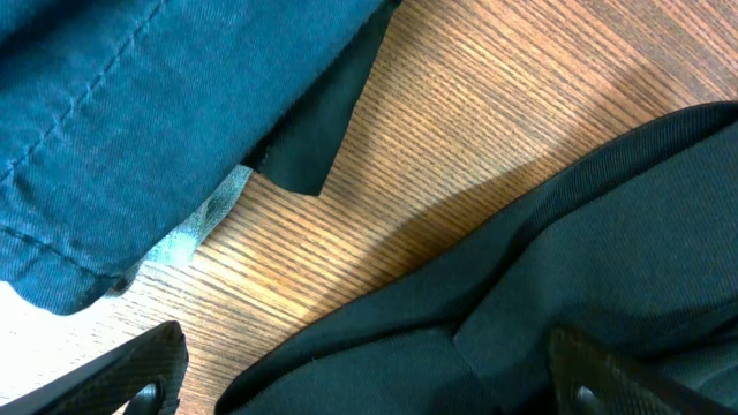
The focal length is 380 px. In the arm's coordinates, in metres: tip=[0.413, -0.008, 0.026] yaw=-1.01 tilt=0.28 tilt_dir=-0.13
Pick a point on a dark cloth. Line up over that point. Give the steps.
Dark cloth: at (603, 257)
Spot straight below the gripper: (348, 279)
Gap right in the picture ≈ 0.087 m
Gap up in the picture ≈ 0.008 m
Picture right, in the arm's axes = (cos(yaw), sin(yaw)) = (cos(-1.01), sin(-1.01)) = (0.532, -0.847)
Picture up, in the arm's axes = (-sin(yaw), cos(yaw)) = (0.847, 0.532)
Move = gap right × picture right + gap up × picture up = 0.087 × (0.532, -0.847) + 0.008 × (0.847, 0.532) = (0.053, -0.069) m
Goal = tip + move = (0.413, -0.008) + (0.053, -0.069) = (0.466, -0.077) m
Distance to move = √(0.053² + (-0.069)²) = 0.087 m
Already lined up (within 0.02 m)? 0.087 ≥ 0.02, so no
